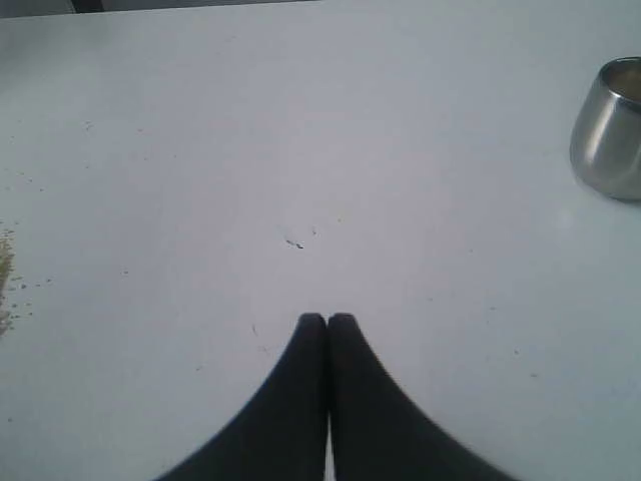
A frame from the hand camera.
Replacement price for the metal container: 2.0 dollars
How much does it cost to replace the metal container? Replacing the metal container costs 2.0 dollars.
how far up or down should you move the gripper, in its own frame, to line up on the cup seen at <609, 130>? Move 1.5 centimetres up.
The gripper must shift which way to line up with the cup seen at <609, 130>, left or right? Confirmed: right.
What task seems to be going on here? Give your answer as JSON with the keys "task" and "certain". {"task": "unclear; the gripper is over a mostly empty surface and does not appear to be holding anything", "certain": false}
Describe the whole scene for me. A black gripper reaches in from the bottom of the view over a pale, mostly empty surface with dark scuffs and specks. A rounded silver metal container is cut off by the right edge, and some brown, crumbly-looking material shows at the left edge.
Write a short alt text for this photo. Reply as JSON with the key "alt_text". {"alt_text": "A black gripper over a scuffed white surface, with a silver metal container partly in view at the right edge"}
